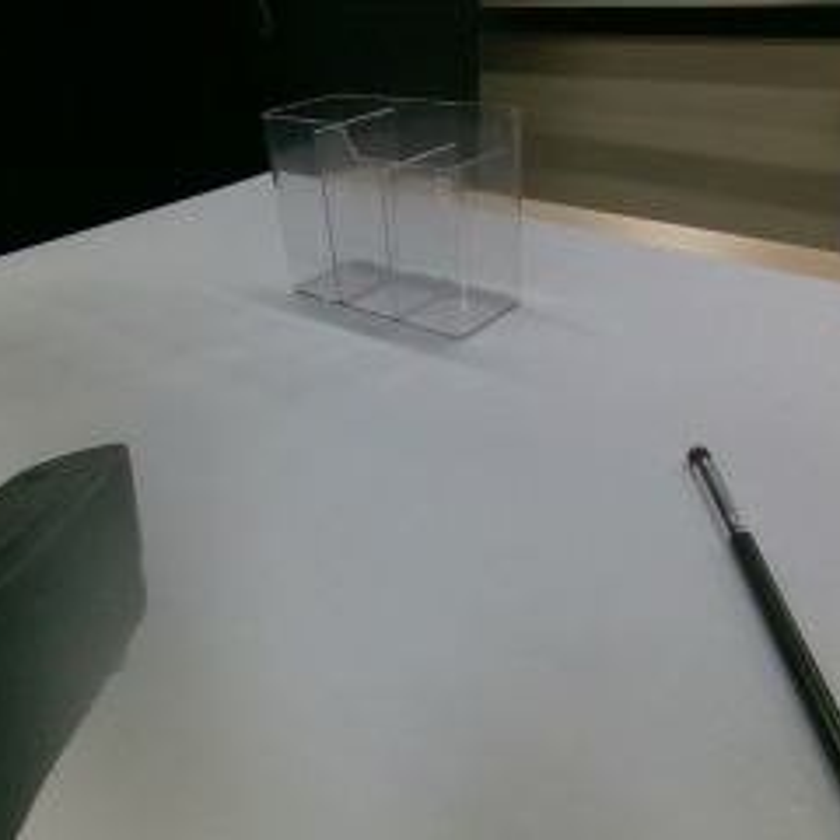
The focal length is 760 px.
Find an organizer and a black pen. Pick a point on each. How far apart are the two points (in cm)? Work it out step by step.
Organizer: at (393, 166), depth ≈ 35.1 cm
Black pen: at (768, 600), depth ≈ 21.6 cm
Difference in the image plane ≈ 20.4 cm
Depth difference = 35.1 − 21.6 = 13.5 cm
Straight-line distance = √(difference in the image plane² + depth difference²) = √(20.4² + 13.5²) = 24.5 cm
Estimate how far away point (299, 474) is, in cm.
29.3
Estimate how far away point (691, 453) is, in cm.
27.7
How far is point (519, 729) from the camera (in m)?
0.19
